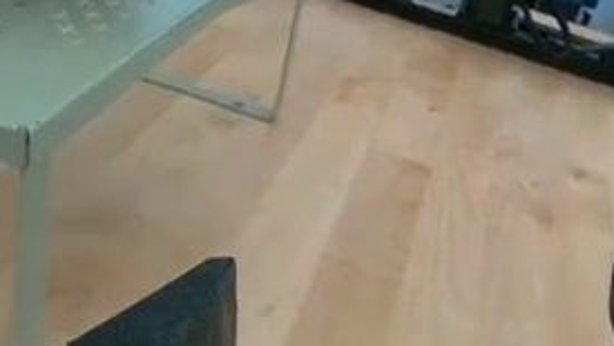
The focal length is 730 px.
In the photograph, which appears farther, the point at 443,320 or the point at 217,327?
the point at 443,320

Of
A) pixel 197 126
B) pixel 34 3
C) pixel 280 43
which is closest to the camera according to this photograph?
pixel 34 3

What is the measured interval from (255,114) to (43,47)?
1.002 feet

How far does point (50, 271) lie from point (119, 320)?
0.305 m

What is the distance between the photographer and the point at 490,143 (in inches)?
22.70

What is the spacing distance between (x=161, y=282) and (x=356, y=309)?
10.2cm

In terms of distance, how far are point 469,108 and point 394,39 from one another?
13.5cm

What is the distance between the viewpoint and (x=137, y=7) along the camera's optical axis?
0.274 meters

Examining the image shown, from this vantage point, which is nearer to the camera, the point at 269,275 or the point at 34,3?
the point at 34,3

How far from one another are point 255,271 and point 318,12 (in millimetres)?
402

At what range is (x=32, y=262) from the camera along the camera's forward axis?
0.224 m

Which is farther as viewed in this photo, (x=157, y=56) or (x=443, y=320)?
(x=443, y=320)

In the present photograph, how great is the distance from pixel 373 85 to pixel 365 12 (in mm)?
170

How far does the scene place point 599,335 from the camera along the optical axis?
41.0 cm

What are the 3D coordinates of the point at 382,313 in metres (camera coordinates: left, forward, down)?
(-0.041, 0.390, 0.076)

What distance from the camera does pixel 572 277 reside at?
453mm

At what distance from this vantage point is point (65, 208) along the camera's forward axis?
1.333 ft

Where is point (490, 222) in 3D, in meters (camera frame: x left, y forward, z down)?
(-0.124, 0.484, 0.033)

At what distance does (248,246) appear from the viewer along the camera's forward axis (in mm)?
413

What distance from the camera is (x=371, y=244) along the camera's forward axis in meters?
0.438

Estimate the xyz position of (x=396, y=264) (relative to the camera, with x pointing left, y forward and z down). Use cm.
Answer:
(-5.3, 42.7, 5.4)

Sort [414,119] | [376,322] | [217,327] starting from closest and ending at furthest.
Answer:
1. [217,327]
2. [376,322]
3. [414,119]

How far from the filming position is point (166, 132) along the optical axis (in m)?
0.492
